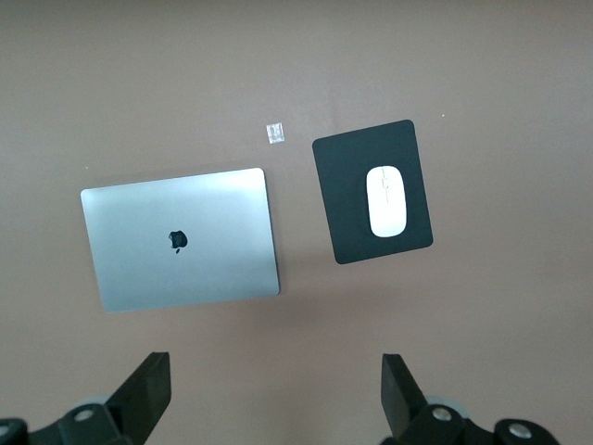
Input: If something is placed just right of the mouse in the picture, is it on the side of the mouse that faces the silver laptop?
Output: no
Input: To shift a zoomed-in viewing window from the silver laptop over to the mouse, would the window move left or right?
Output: right
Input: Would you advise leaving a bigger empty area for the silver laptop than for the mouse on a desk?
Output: yes
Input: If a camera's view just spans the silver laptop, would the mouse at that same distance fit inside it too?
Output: yes
